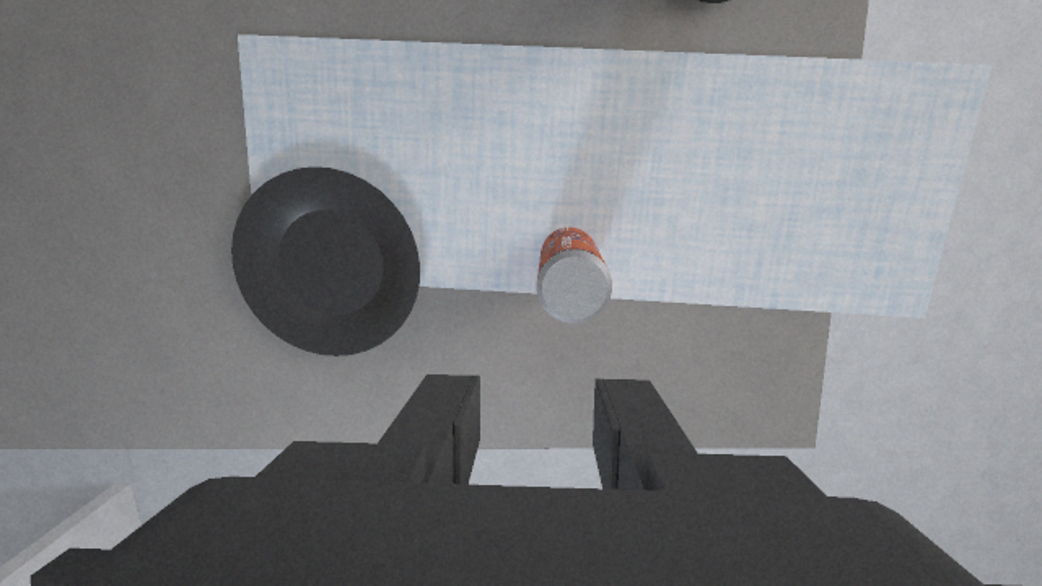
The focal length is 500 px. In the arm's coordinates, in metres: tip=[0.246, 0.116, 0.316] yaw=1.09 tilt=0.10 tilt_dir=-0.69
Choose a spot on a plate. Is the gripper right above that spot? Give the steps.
Plate: at (326, 261)
Where the gripper would land: (548, 235)
Gap right in the picture ≈ -0.215 m
Gap up in the picture ≈ -0.029 m
Picture right, in the arm's axes = (cos(yaw), sin(yaw)) = (cos(1.09), sin(1.09)) = (0.462, 0.887)
Picture up, in the arm's axes = (-sin(yaw), cos(yaw)) = (-0.887, 0.462)
Move = gap right · picture right + gap up · picture up = -0.215 · (0.462, 0.887) + (-0.029) · (-0.887, 0.462) = (-0.074, -0.204) m
New position = tip + move = (0.246, 0.116) + (-0.074, -0.204) = (0.172, -0.088) m
Length of the move = √((-0.074)² + (-0.204)²) = 0.217 m
Lined up (within 0.02 m)? 0.217 ≥ 0.02, so no
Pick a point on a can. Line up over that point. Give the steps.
Can: at (572, 277)
Where the gripper would land: (548, 235)
Gap right in the picture ≈ 0.019 m
Gap up in the picture ≈ -0.010 m
Picture right, in the arm's axes = (cos(yaw), sin(yaw)) = (cos(1.09), sin(1.09)) = (0.462, 0.887)
Picture up, in the arm's axes = (-sin(yaw), cos(yaw)) = (-0.887, 0.462)
Move = gap right · picture right + gap up · picture up = 0.019 · (0.462, 0.887) + (-0.010) · (-0.887, 0.462) = (0.018, 0.012) m
New position = tip + move = (0.246, 0.116) + (0.018, 0.012) = (0.264, 0.128) m
Length of the move = √(0.018² + 0.012²) = 0.022 m
Lined up before moving (within 0.02 m)? 0.022 ≥ 0.02, so no
